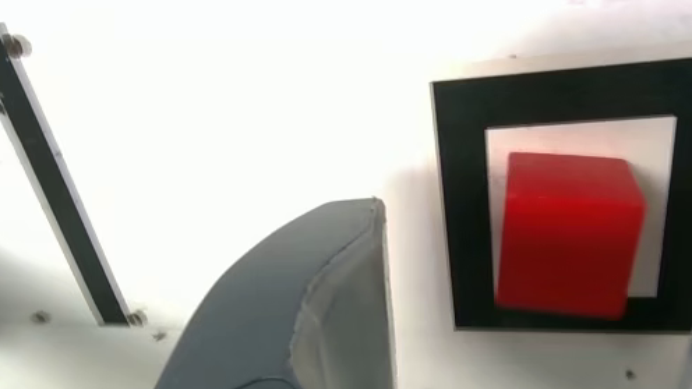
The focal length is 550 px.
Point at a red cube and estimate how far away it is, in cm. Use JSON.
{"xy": [575, 208], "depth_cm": 15.7}
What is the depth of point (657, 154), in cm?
18.3
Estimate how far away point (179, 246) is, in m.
0.25
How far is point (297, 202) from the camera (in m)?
0.23
